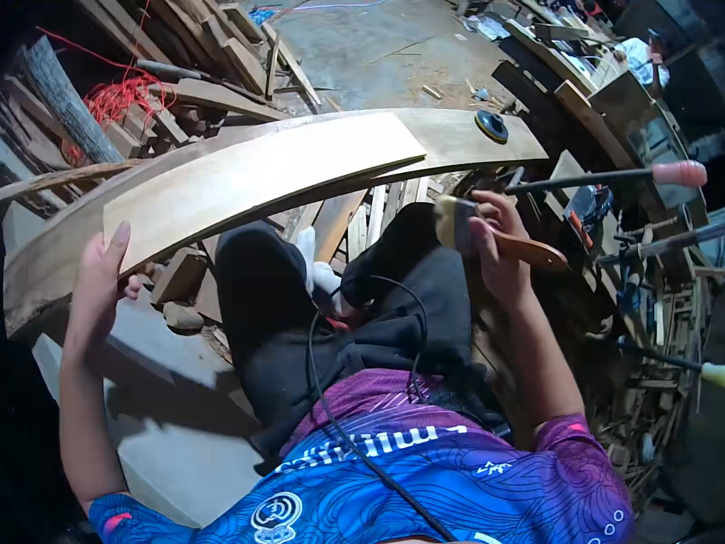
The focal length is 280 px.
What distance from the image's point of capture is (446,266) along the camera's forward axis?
525 millimetres

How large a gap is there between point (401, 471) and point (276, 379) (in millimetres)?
257

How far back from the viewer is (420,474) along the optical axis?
0.194 m

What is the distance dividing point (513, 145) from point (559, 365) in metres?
0.496

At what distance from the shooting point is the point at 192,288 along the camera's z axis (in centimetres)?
89.6

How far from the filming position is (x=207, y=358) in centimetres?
78.7

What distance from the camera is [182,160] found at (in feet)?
1.042

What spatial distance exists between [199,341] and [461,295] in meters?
0.855

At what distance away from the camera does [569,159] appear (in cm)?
47.5

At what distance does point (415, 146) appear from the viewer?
0.403m

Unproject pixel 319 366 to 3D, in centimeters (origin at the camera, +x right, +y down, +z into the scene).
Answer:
(-7.0, 14.9, 42.2)

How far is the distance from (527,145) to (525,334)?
49.5cm

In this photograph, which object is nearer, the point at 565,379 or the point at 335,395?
the point at 565,379

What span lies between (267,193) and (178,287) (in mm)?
710

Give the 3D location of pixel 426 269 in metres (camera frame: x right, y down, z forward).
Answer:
(0.117, -0.004, 0.506)

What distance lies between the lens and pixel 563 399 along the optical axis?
28.8cm

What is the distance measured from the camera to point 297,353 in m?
0.412

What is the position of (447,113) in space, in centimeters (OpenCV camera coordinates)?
(16.6, -32.2, 48.2)

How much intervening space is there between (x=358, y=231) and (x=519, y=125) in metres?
0.674
